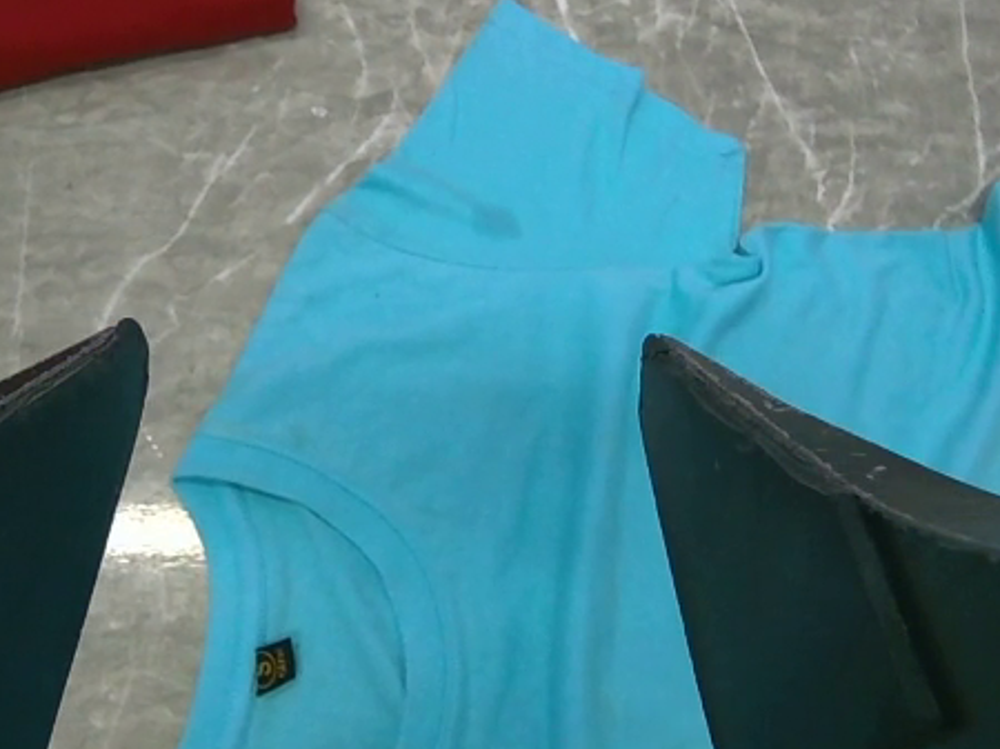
> Find the small dark label and give the pixel.
(x=270, y=665)
